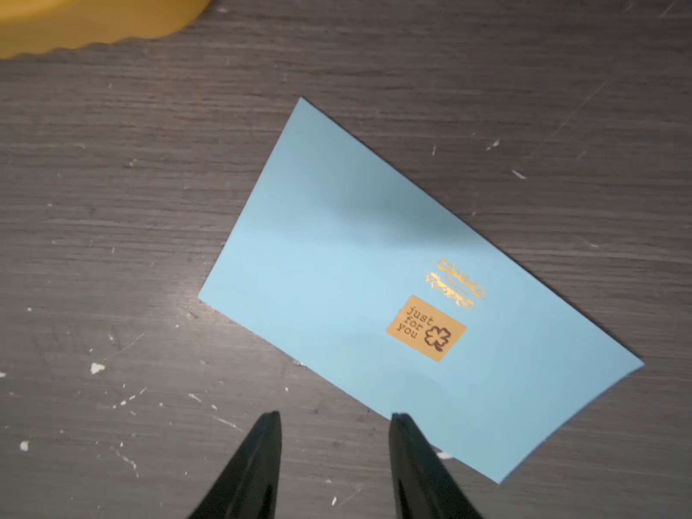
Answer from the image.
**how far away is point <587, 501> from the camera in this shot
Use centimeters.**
About 19.6 cm

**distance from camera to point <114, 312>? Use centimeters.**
About 17.3 cm

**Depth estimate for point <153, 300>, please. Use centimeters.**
About 16.8 cm

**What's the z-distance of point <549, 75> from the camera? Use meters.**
About 0.120 m

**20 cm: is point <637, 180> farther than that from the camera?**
Nope

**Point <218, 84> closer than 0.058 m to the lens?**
Nope

